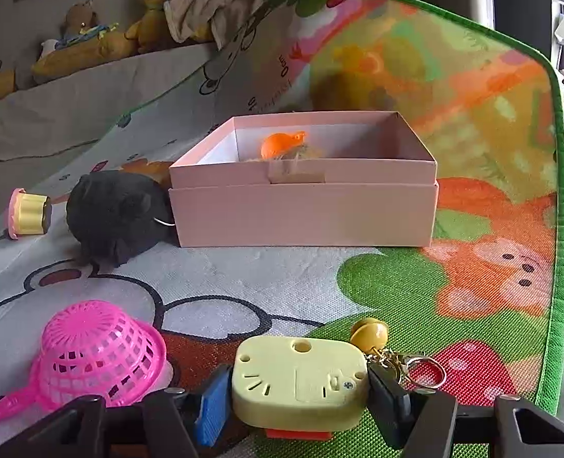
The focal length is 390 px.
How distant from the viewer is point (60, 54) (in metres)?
1.182

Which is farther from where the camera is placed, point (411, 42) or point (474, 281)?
point (411, 42)

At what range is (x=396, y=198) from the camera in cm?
26.2

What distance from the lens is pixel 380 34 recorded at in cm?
47.7

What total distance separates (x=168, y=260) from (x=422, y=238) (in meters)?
0.193

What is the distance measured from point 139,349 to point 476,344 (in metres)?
0.175

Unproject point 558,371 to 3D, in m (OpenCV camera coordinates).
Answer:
(0.141, 0.067, 0.148)

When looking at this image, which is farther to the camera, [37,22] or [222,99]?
[37,22]

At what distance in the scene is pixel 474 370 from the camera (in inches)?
6.48

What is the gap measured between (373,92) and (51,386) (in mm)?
476

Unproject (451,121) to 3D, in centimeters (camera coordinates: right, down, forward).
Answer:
(19.8, -13.3, 41.5)

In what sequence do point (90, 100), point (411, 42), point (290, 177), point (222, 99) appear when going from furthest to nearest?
point (90, 100) → point (222, 99) → point (411, 42) → point (290, 177)

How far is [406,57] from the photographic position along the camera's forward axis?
1.493ft

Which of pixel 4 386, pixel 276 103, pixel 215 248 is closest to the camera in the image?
pixel 4 386

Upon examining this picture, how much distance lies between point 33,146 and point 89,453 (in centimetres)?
162.1

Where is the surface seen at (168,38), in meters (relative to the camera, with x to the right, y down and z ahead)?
(-0.392, -0.673, 1.181)

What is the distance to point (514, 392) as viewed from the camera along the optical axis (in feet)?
0.480

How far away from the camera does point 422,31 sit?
0.444 m

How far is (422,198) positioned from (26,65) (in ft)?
6.048

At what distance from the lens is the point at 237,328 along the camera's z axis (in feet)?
0.694

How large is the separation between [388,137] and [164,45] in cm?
107.5

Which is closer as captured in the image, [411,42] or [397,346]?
[397,346]

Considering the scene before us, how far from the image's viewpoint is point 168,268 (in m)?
0.277
